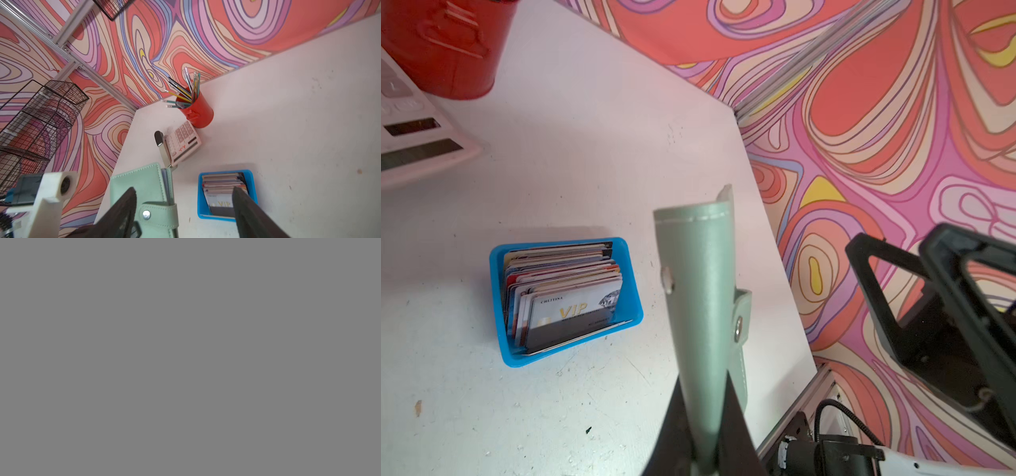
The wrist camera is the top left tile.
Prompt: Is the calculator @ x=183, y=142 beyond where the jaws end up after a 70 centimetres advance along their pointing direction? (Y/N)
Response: N

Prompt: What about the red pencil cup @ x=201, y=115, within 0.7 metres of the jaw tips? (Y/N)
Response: Y

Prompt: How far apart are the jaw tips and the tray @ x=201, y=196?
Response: 273 millimetres

